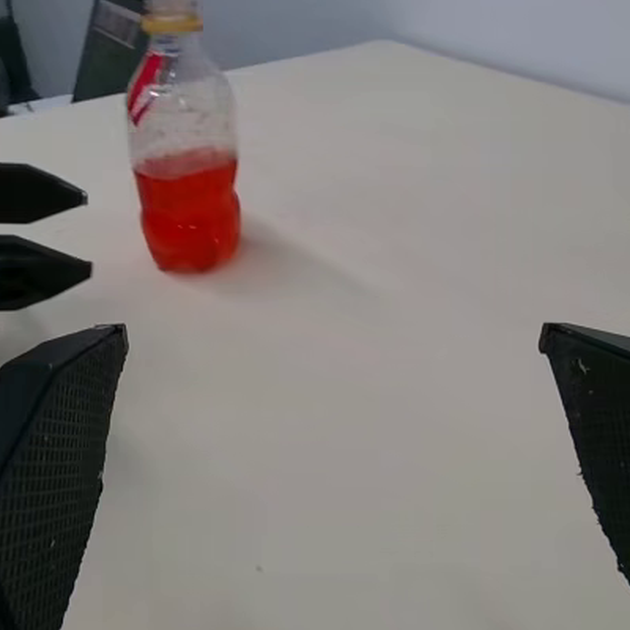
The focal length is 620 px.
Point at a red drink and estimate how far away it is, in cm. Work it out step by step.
Pixel: (189, 200)
Opposite edges: (142, 217), (237, 204)
Span in pixels = sqrt((237 - 142)^2 + (217 - 204)^2) = 96 px
True span: about 5.7 cm
Distance = focal length * true span / span in pixels = 620 * 5.7 / 96 = 36.8 cm
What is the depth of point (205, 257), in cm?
37.7
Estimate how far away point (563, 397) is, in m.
0.10
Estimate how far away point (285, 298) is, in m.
0.36
